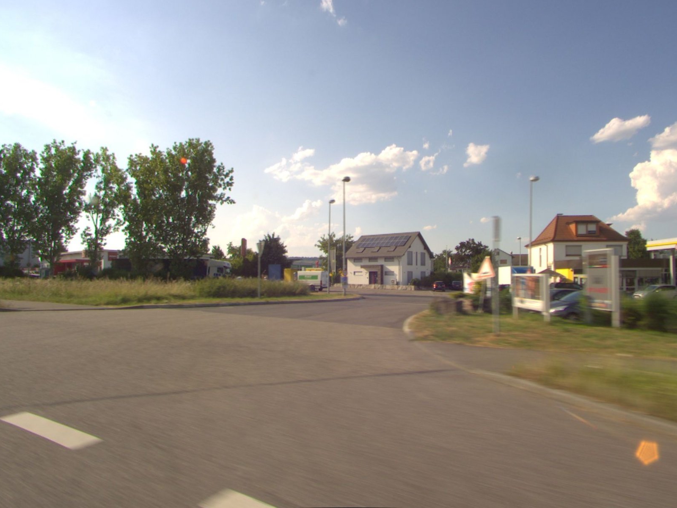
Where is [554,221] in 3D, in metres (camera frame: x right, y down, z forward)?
(29.36, -4.20, 55.98)

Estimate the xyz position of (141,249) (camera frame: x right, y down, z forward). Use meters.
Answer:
(-25.07, -0.51, 53.60)

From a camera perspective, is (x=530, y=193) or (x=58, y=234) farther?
(x=58, y=234)

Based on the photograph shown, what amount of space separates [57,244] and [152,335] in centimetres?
5661

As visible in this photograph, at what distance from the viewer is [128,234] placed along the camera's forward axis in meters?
48.7

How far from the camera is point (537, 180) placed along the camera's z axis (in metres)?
28.0

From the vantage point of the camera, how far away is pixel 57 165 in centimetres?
5297

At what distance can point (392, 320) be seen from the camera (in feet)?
44.5

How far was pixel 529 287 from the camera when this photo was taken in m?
12.1

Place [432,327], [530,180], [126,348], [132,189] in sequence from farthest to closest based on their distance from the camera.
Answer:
1. [132,189]
2. [530,180]
3. [432,327]
4. [126,348]

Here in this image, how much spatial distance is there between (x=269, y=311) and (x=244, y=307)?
2.25 metres

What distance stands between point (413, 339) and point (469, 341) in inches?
49.4

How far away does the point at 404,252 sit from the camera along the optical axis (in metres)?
68.5

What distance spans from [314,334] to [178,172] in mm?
42337

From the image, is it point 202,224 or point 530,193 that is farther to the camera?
point 202,224

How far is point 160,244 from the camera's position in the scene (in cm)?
4916

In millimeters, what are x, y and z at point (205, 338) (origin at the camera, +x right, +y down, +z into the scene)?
(-2989, 1822, 9359)

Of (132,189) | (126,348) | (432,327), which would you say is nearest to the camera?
(126,348)

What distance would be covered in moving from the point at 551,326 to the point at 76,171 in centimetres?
6298

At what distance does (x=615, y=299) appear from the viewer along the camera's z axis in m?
10.1

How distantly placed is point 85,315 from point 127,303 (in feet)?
15.9

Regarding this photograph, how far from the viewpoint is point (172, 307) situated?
1751 cm

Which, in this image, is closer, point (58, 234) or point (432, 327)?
point (432, 327)
